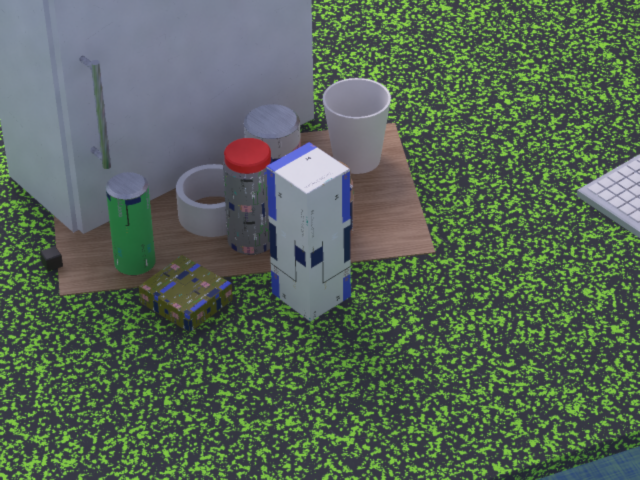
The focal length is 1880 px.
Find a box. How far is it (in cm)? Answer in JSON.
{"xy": [309, 230], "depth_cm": 225.3}
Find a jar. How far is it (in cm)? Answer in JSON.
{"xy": [247, 195], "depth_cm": 237.1}
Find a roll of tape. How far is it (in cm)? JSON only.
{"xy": [198, 189], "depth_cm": 252.1}
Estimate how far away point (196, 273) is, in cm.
237.2
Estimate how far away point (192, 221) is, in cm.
246.4
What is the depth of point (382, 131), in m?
2.54
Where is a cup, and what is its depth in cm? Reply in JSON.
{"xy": [357, 122], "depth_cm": 249.6}
